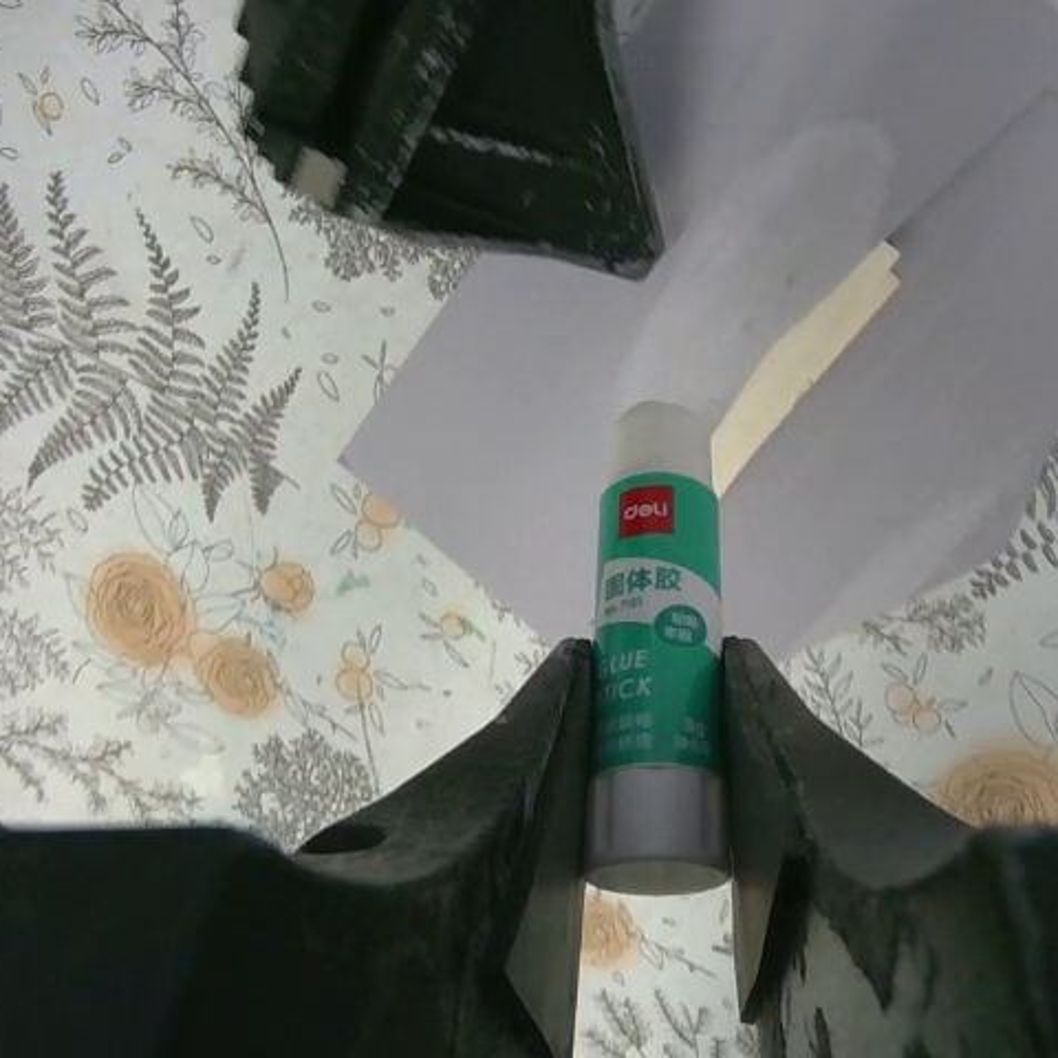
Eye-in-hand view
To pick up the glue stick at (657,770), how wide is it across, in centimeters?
1.7cm
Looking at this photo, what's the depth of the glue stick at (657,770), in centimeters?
12.3cm
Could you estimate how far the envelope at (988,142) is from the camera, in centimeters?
24.7cm
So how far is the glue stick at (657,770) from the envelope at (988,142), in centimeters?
20.1cm
